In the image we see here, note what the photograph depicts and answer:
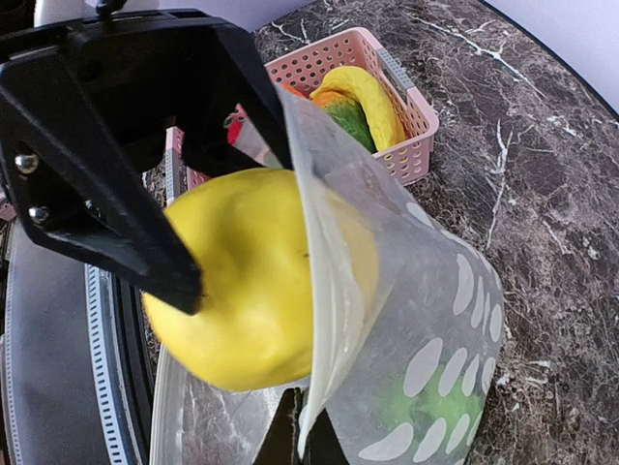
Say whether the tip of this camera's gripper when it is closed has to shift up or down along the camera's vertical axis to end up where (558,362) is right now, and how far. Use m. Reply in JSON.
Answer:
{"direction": "down", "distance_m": 0.071}

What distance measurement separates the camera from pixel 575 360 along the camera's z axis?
0.226 metres

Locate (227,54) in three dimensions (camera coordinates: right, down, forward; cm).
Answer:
(-2.5, -6.2, 10.2)

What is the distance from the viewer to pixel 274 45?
0.546 metres

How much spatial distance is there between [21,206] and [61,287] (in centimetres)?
56.5

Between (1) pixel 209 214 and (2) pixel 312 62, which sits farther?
(2) pixel 312 62

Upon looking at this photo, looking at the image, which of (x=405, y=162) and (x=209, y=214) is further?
(x=405, y=162)

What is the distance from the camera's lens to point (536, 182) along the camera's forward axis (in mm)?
302

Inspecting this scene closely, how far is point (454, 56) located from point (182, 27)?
0.445 meters

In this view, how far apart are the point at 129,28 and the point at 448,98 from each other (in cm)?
40.1

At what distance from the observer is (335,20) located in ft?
1.706

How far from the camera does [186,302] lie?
77 millimetres

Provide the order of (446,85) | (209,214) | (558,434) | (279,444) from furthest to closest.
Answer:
(446,85)
(558,434)
(209,214)
(279,444)

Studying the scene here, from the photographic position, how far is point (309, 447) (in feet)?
0.206

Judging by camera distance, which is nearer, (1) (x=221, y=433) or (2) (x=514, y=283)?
(2) (x=514, y=283)

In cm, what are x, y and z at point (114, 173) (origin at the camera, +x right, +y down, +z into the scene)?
(-4.1, -1.3, 6.5)

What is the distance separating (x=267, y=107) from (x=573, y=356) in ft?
1.115

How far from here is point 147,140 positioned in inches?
4.84

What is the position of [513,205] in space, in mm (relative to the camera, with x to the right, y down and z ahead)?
(227, -29, 304)

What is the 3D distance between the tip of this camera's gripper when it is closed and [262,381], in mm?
18

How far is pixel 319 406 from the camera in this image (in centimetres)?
7.1

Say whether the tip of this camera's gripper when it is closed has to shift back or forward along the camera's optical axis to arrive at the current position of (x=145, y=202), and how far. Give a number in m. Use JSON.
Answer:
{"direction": "back", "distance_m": 0.025}

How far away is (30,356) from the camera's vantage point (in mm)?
479

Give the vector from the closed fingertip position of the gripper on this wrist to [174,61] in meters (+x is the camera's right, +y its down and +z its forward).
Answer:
(-0.047, -0.116, 0.013)

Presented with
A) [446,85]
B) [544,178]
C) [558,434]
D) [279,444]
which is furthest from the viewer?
[446,85]

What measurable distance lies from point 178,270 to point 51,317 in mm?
626

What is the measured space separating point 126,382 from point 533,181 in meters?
0.569
